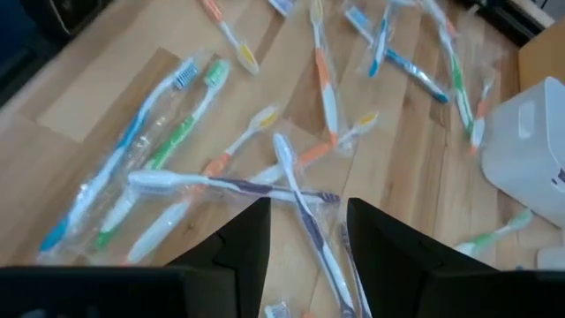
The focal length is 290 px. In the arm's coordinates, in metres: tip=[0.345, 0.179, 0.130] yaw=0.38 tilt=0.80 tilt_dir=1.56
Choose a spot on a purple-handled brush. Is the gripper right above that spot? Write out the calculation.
Purple-handled brush: pixel (305, 215)
Where the gripper would land: (231, 240)
Error right in the picture ≈ 0.060 m
Error up in the picture ≈ 0.022 m
Picture right, in the arm's axes = (cos(yaw), sin(yaw)) = (cos(0.38), sin(0.38)) = (0.929, 0.371)
Picture up, in the arm's axes = (-sin(yaw), cos(yaw)) = (-0.371, 0.929)
Move = error right * picture right + error up * picture up = 0.060 * (0.929, 0.371) + 0.022 * (-0.371, 0.929) = (0.048, 0.043) m
Goal = tip + move = (0.345, 0.179) + (0.048, 0.043) = (0.393, 0.222) m
Length of the move = sqrt(0.048^2 + 0.043^2) = 0.064 m
Lined up (within 0.02 m)? 0.064 >= 0.02, so no
